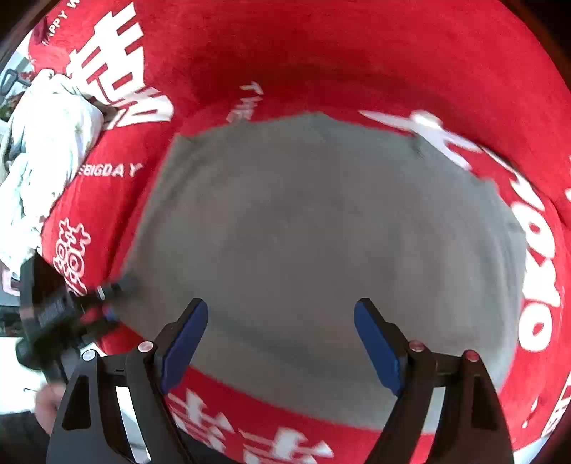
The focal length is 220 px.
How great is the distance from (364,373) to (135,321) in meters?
0.23

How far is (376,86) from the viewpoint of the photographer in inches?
7.08

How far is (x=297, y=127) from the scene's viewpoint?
222mm

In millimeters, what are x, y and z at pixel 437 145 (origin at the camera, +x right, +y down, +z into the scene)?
(189, -119, 194)

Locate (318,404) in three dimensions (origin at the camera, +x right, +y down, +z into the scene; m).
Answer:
(0.032, 0.136, 0.148)

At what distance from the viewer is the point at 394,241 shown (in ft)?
0.55

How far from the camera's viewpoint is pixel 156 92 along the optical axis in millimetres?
280

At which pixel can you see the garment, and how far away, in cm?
(321,250), 17.9 cm

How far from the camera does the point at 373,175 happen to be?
190mm

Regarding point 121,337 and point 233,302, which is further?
point 121,337

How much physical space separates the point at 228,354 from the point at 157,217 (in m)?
0.16

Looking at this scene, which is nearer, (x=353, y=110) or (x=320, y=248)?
(x=320, y=248)

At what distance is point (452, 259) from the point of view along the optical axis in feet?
0.50

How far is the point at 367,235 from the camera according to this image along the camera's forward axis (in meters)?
0.17

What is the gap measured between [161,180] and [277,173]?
5.61 inches

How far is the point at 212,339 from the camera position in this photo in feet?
0.58

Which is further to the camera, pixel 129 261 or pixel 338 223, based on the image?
pixel 129 261

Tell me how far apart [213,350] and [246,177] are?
16.8 centimetres
